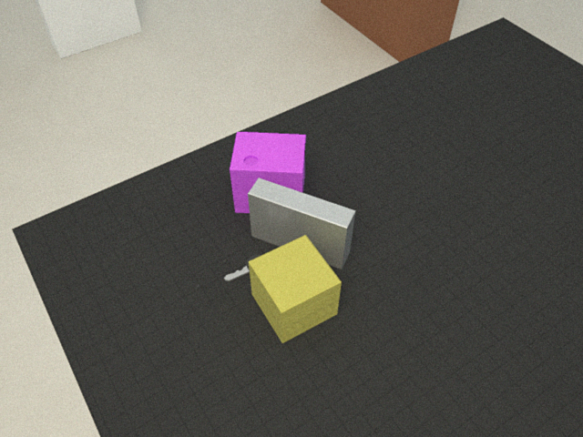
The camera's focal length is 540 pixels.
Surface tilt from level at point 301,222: 90°
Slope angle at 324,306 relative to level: 90°
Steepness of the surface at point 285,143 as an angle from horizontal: 0°
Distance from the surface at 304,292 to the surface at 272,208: 0.094 meters
